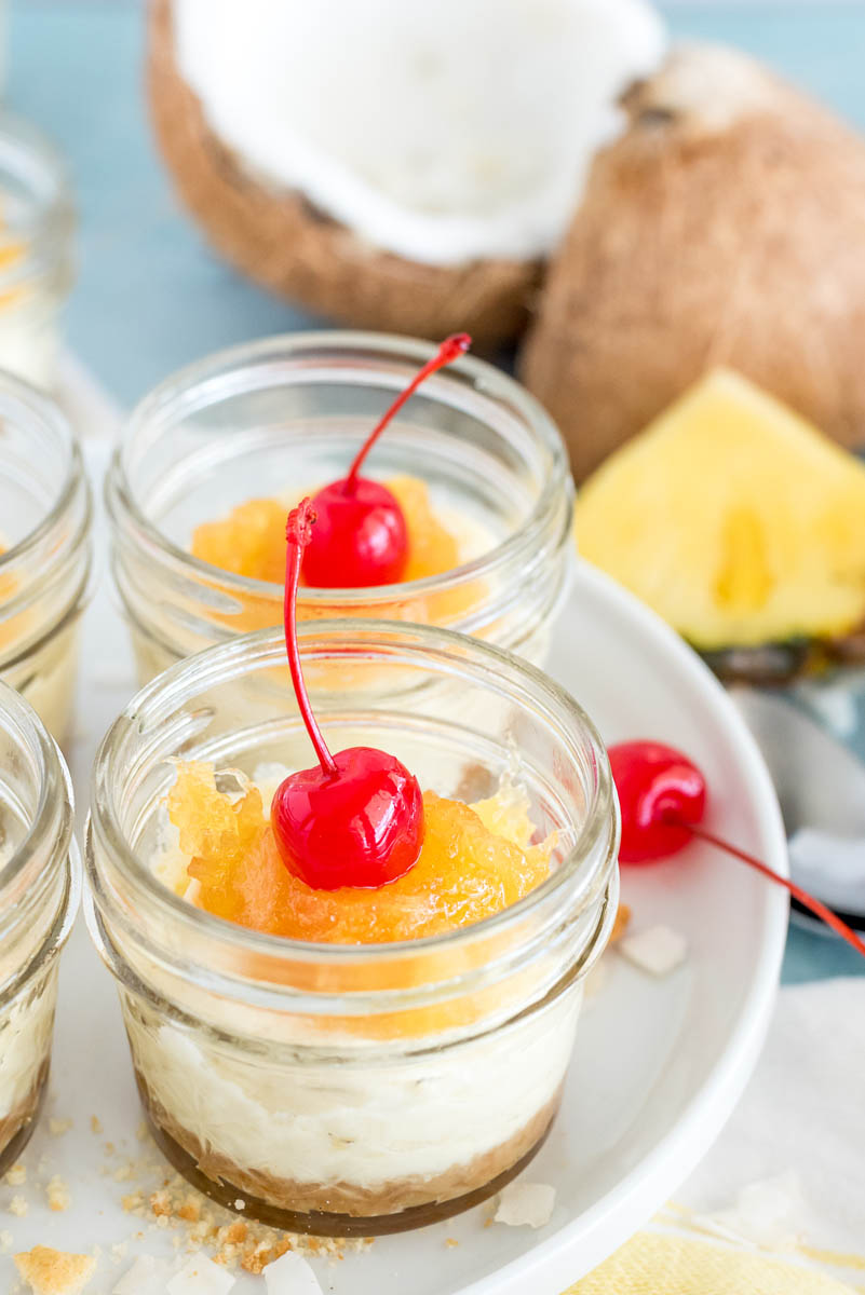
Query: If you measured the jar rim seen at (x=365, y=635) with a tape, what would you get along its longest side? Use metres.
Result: ~0.070 meters.
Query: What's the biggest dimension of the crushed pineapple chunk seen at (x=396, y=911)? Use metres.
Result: ~0.049 meters.
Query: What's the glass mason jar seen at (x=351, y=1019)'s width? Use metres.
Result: ~0.068 meters.
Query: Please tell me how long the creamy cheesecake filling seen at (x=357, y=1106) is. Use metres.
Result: ~0.054 meters.
